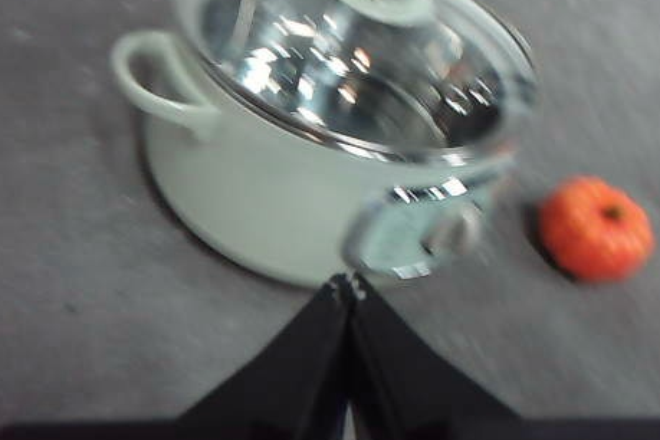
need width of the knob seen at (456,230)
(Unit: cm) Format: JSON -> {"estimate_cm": 3.7}
